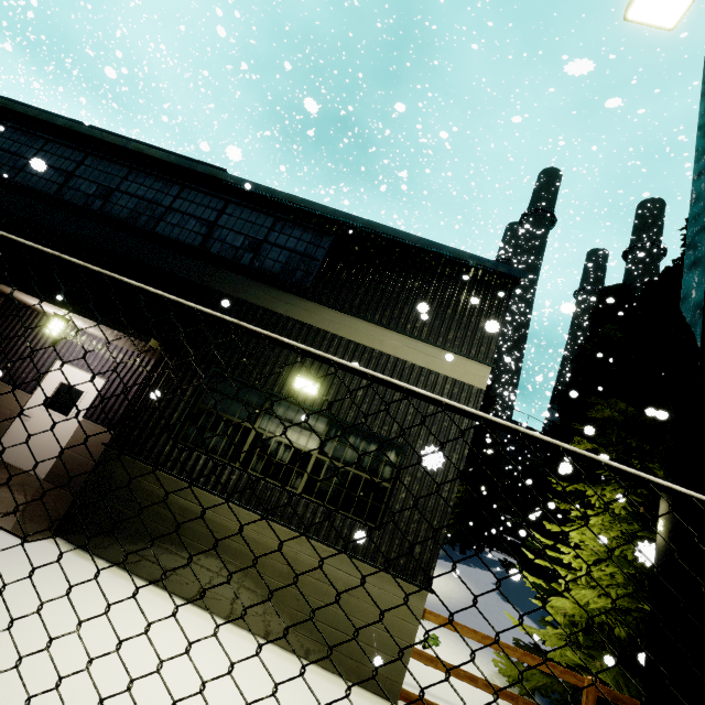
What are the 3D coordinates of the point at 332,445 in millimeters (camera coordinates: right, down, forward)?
(-371, 1696, 6422)

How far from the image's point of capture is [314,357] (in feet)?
4.56

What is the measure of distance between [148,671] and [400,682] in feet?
11.5

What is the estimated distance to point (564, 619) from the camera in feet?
21.7

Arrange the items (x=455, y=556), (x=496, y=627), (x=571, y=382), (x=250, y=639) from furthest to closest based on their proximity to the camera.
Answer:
(x=455, y=556)
(x=571, y=382)
(x=496, y=627)
(x=250, y=639)

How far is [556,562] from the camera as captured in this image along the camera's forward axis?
8.34 m

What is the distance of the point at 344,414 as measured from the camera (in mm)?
6465

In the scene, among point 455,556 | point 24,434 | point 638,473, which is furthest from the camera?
point 455,556

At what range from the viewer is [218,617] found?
5.47 meters

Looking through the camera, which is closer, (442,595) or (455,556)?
(442,595)

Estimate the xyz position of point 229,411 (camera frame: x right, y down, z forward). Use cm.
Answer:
(-231, 111, 662)

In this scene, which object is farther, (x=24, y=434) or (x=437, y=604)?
(x=437, y=604)

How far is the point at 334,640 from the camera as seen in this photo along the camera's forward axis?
17.5 ft

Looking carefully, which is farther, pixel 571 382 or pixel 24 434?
pixel 571 382

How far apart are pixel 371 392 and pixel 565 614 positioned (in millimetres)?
5701

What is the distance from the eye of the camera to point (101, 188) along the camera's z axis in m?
8.34

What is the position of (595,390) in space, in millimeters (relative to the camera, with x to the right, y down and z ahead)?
(10034, 1570, 14562)

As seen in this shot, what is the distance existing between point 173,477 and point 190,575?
1555 millimetres

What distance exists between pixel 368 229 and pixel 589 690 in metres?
8.86

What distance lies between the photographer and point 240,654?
188 inches

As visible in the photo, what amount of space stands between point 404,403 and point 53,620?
17.9 ft

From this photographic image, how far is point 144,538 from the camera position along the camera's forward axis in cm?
578

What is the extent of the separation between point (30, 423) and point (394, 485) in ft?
28.6
